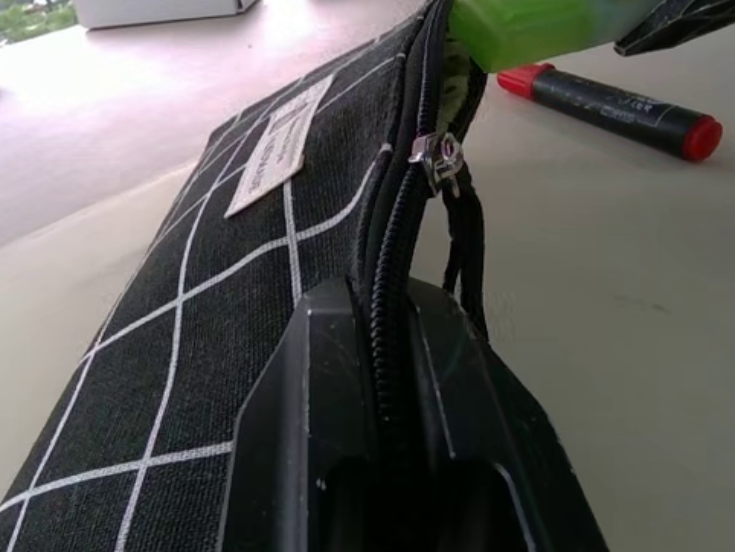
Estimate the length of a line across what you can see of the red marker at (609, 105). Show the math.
Real size: about 1.8 cm
Edge pixels: (602, 127), (615, 87)
Size in the image = sqrt((615 - 602)^2 + (127 - 87)^2) = 42 px
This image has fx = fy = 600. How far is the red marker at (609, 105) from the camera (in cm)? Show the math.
Distance from the camera = focal length * real size / size in the image = 600 * 1.8 / 42 = 25.7 cm
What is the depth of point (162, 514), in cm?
9.6
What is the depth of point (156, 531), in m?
0.095
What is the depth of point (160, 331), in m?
0.134
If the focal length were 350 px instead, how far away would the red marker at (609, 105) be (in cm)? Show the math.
Distance from the camera = focal length * real size / size in the image = 350 * 1.8 / 42 = 15.0 cm
